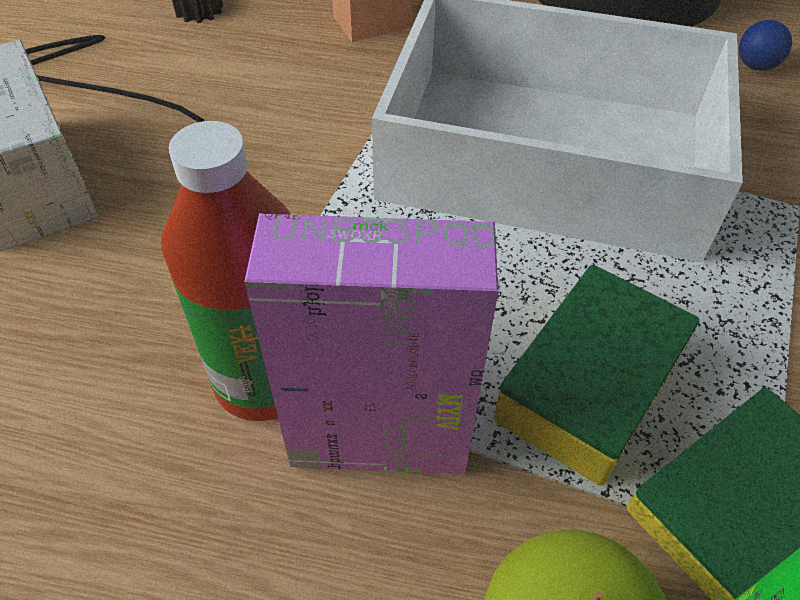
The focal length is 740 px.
The bin at pixel (565, 102): less than 37 centimetres from camera? (yes/no)
Answer:
no
which one is more distant the box at pixel (374, 336) or the ball at pixel (765, 45)
Answer:
the ball
Estimate how far from the lens the surface at (444, 470) is.
Answer:
about 40.4 centimetres
distance camera the surface at (266, 175)
Answer:
about 55.5 centimetres
which one is more distant the surface at (450, 72) or the surface at (449, 358)
Answer:
the surface at (450, 72)
In this picture, how far from the camera is the surface at (240, 202)?
Answer:
about 31.7 centimetres
How far back from the lens is the surface at (84, 141)?
Answer:
about 57.7 centimetres
